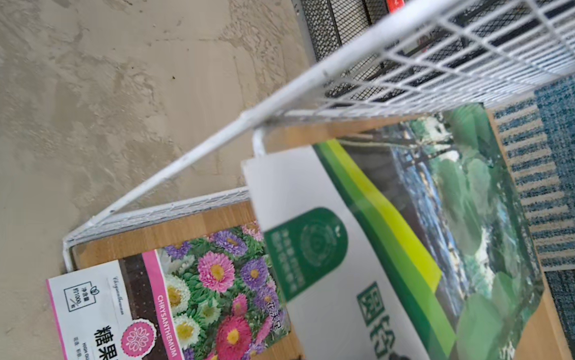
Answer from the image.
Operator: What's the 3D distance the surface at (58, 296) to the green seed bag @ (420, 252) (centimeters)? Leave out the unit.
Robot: 25.2
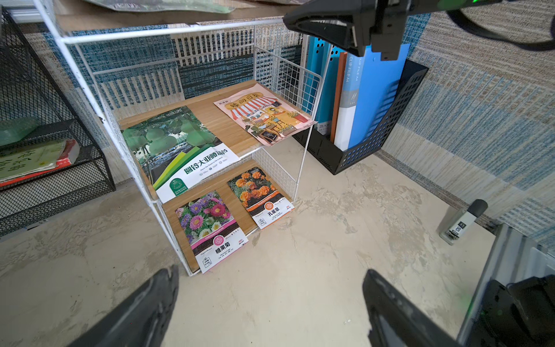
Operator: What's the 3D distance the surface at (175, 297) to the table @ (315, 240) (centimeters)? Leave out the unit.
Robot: 43.2
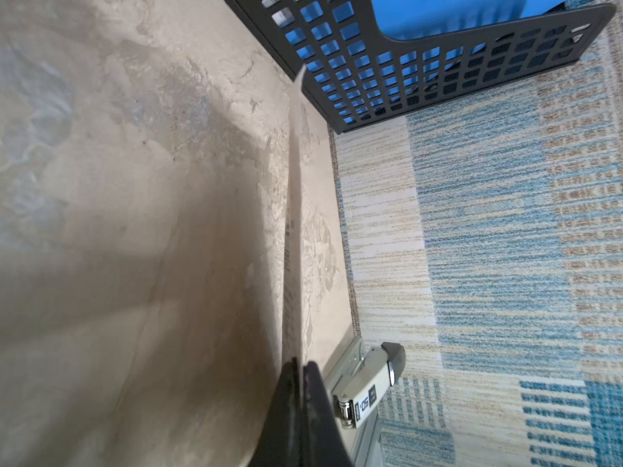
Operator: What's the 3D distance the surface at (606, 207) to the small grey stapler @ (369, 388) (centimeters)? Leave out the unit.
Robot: 32.0
